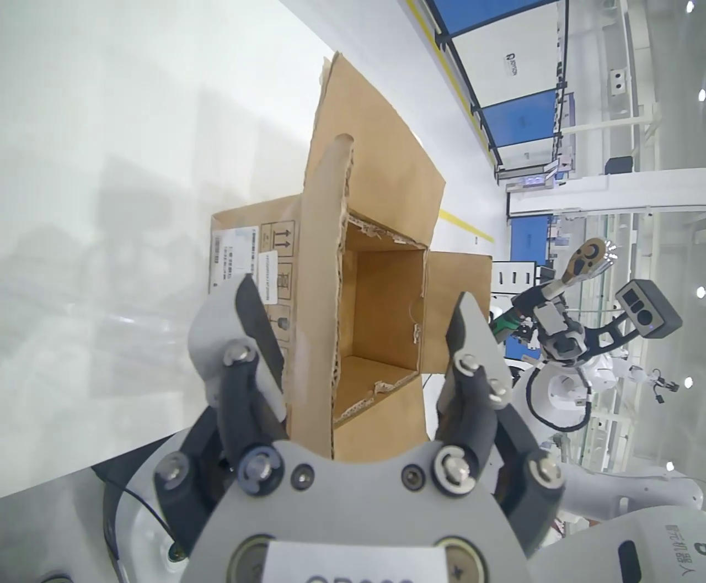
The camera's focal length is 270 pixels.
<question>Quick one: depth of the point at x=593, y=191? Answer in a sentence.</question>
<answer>Looking through the camera, the point at x=593, y=191 is about 543.7 centimetres away.</answer>
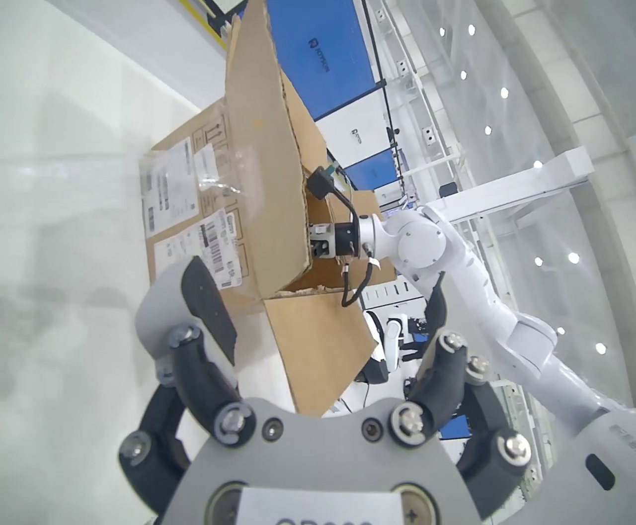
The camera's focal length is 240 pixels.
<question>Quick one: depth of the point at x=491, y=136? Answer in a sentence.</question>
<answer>Looking through the camera, the point at x=491, y=136 is about 620.0 centimetres away.</answer>
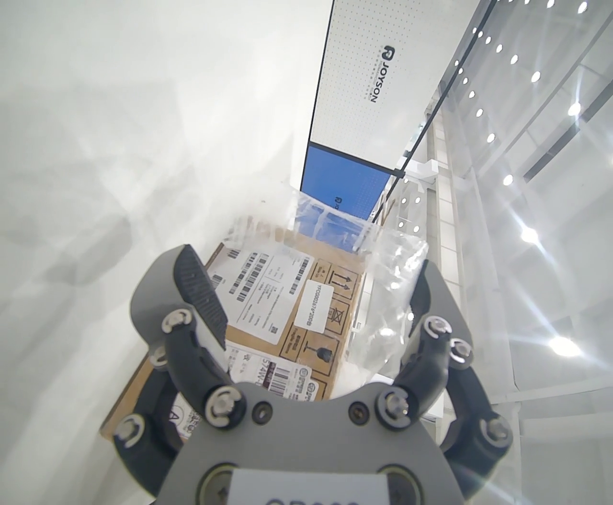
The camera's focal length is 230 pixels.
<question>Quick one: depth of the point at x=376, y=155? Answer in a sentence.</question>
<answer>Looking through the camera, the point at x=376, y=155 is about 225.8 centimetres away.</answer>
